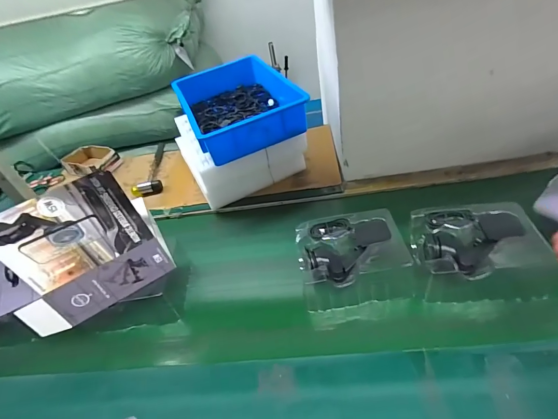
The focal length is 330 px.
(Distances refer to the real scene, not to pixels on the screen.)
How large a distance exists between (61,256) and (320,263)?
1.429 feet

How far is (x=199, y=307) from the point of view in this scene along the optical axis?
29.59 inches

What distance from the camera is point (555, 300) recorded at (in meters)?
0.54

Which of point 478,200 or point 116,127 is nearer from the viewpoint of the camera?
point 478,200

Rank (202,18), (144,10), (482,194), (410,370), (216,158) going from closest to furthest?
(410,370) → (216,158) → (482,194) → (144,10) → (202,18)

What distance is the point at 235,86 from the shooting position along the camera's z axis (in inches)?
43.30

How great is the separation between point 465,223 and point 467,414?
0.31 meters

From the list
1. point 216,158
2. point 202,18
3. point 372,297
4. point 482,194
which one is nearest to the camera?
point 372,297

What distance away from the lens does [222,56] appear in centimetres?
260.1

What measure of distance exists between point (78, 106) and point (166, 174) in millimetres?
1062

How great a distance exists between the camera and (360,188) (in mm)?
863

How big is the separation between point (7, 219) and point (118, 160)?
0.73 m

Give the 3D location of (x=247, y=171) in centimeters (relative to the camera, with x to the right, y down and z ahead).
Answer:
(-7.9, -9.7, 84.1)

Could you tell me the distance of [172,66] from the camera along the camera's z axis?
5.442ft

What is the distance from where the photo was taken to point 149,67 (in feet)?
5.23

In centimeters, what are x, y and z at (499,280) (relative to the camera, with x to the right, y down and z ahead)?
(39.2, 12.6, 58.8)

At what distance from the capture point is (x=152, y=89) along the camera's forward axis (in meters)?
1.74

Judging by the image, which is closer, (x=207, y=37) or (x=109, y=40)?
(x=109, y=40)

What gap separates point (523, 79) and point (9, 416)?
1192mm

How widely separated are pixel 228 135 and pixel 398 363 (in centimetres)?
55.2

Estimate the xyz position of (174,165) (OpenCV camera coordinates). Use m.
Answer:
(-0.342, -0.143, 1.083)

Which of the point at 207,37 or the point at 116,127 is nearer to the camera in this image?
the point at 116,127

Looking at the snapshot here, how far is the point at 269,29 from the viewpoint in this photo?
2.44 metres
